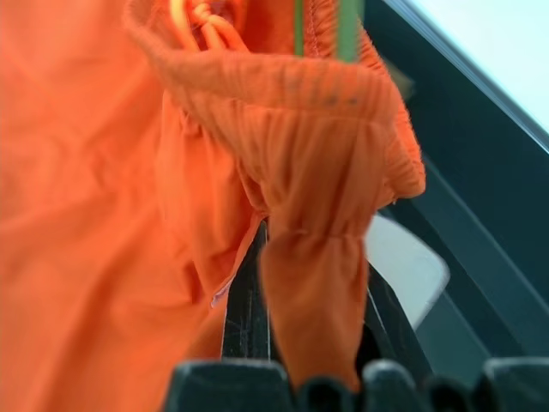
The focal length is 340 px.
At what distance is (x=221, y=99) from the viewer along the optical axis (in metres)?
0.069

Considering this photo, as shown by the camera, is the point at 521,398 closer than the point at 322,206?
Yes

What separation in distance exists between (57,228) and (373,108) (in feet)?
0.529

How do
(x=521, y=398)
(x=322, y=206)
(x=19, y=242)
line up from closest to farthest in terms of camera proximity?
(x=521, y=398) < (x=322, y=206) < (x=19, y=242)

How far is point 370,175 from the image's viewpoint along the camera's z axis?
6.9 cm

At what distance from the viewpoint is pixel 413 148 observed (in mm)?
84

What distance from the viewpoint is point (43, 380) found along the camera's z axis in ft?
0.477

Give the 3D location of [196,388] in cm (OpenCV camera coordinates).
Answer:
(-1.0, 2.5, 4.6)

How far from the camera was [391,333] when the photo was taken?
0.065 metres

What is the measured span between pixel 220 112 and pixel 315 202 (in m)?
0.027

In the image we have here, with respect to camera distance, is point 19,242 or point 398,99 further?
point 19,242

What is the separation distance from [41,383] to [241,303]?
13.4 centimetres

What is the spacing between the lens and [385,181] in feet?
0.265

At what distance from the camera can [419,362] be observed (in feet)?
0.196

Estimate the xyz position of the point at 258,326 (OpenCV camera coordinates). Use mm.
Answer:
(-2, 23, 65)

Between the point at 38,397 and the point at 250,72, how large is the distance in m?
0.165

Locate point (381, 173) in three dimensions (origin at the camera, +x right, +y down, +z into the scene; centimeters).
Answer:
(2.4, -0.7, 7.2)

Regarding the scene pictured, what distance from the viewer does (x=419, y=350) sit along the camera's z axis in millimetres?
62

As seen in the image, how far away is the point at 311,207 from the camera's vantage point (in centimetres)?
6.7

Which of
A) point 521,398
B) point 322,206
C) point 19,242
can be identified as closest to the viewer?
point 521,398

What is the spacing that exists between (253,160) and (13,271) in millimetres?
161

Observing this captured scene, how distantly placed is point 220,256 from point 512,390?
83mm

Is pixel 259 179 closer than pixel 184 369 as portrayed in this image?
No
